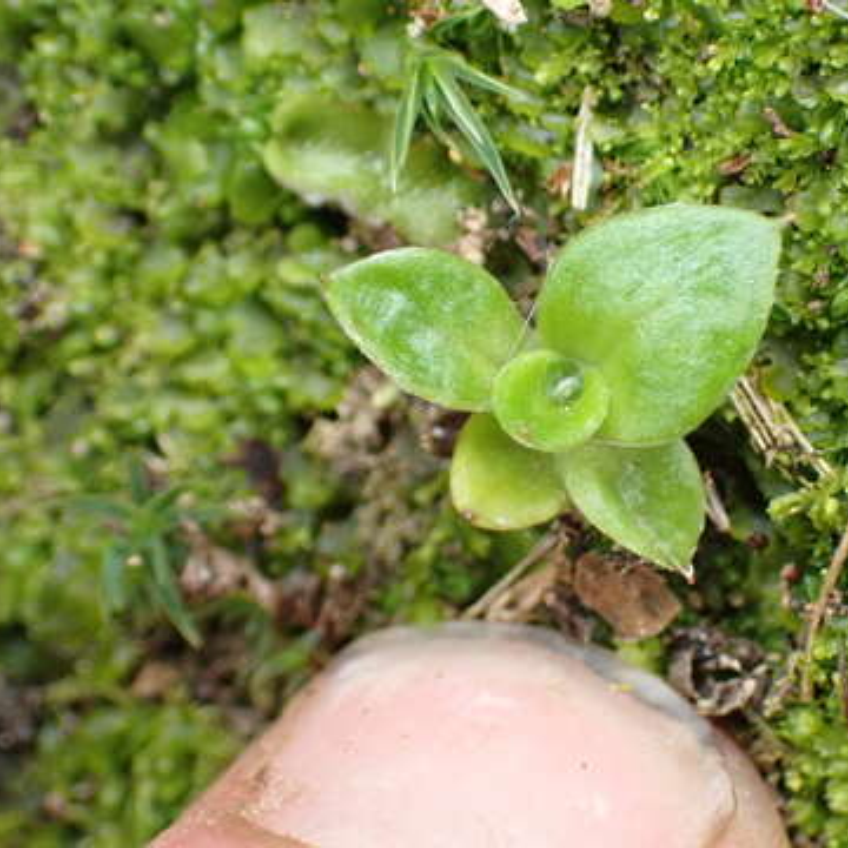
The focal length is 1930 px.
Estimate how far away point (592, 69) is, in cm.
6.5
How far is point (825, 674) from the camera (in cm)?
6.5
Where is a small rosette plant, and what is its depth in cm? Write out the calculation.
Pixel: (578, 366)
Opposite edges: (385, 371), (752, 352)
Size in pixels = √((752 − 385)² + (371 − 352)²) = 367 px
Real size ≈ 1.2 cm
Distance = focal length × real size / size in pixels = 1930 × 1.2 / 367 = 6.3 cm
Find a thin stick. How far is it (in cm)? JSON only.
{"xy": [842, 559], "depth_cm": 6.4}
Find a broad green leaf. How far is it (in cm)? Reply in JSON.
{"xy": [663, 312], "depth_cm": 6.0}
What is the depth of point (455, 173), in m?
0.069
